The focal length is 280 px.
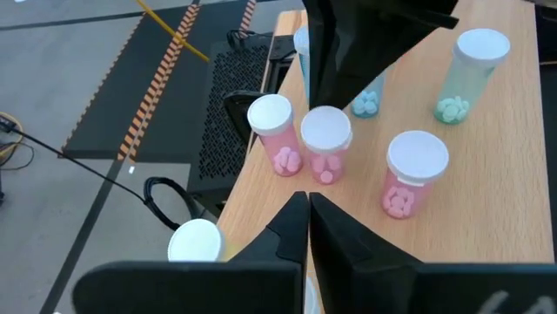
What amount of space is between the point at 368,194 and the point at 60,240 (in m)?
1.722

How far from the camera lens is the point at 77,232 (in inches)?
55.22

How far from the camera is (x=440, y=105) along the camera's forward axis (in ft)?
0.652

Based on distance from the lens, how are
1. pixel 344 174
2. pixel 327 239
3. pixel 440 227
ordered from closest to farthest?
pixel 327 239 < pixel 440 227 < pixel 344 174

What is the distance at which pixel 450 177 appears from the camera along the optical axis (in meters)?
0.184

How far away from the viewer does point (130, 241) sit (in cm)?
131.7

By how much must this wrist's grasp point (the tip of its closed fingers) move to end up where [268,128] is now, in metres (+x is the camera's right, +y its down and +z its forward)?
(-0.017, -0.036, 0.047)

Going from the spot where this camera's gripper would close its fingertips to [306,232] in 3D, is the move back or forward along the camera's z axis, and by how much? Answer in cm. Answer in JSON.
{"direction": "back", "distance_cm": 3.4}

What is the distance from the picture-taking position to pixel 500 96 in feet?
0.678

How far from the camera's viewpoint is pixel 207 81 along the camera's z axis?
36.58 inches

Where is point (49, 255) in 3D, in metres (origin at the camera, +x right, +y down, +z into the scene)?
(-1.137, 0.470, 1.368)

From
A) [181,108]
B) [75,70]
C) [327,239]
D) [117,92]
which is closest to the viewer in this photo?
[327,239]

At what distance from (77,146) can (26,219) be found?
47.2 cm

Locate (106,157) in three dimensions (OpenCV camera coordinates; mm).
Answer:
(-1004, -15, 1613)

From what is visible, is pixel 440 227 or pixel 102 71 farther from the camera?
pixel 102 71

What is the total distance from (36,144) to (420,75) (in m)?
2.311

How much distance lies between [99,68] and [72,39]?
621 mm

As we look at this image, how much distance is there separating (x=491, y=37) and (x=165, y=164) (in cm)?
154.1

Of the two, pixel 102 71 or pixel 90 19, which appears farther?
pixel 90 19

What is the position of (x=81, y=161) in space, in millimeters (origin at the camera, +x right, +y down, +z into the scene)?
(-1173, 11, 1643)

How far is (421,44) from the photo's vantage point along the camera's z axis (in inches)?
9.83

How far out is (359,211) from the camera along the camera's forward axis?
185mm

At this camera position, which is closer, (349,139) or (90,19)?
(349,139)

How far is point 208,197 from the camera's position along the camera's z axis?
30.11 inches

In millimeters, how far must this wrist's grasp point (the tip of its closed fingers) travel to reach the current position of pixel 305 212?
24

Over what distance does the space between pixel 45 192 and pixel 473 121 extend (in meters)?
2.028

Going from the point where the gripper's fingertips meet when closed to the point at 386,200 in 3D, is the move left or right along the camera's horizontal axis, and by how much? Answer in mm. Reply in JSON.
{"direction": "right", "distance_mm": 54}
